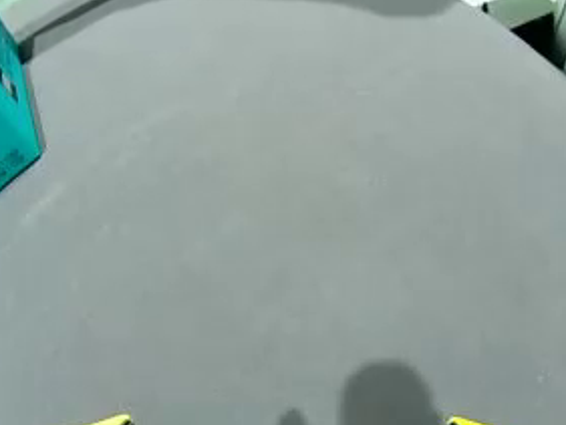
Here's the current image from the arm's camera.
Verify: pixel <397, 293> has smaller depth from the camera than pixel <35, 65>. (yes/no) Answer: yes
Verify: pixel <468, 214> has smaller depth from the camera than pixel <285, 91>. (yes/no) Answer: yes
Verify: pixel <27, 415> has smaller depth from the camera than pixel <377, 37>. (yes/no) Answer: yes
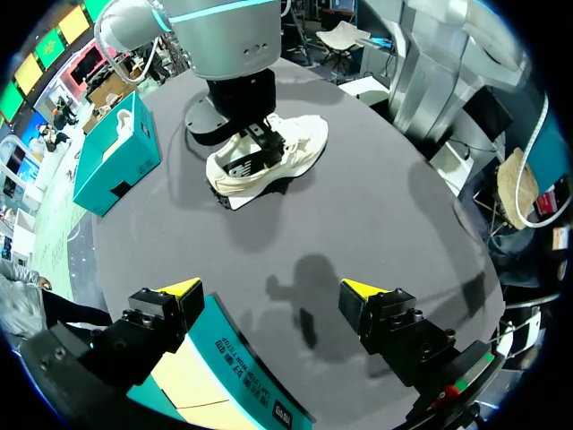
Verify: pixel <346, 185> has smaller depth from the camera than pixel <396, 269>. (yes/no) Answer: no
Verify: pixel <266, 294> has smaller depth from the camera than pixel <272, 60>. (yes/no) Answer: no
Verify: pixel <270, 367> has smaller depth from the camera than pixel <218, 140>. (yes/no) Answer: no
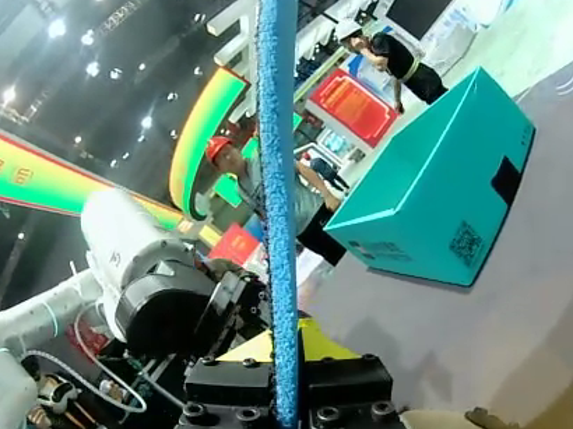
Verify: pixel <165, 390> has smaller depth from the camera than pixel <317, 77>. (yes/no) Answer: yes
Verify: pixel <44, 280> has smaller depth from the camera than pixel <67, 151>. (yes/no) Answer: no
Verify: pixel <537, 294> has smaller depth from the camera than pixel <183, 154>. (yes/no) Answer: yes
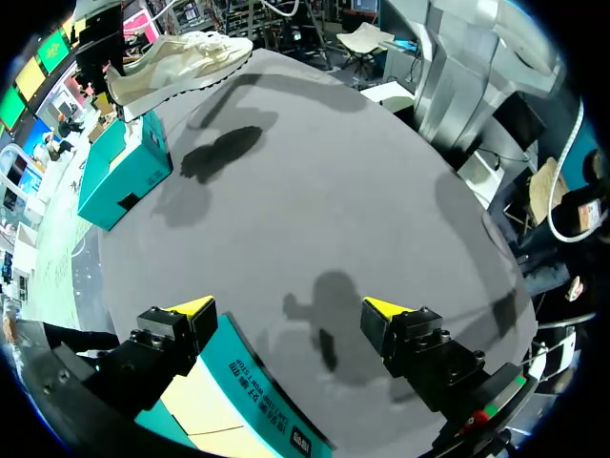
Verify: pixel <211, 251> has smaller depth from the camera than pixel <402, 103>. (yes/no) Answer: yes
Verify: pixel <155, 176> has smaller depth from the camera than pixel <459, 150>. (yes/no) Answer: yes
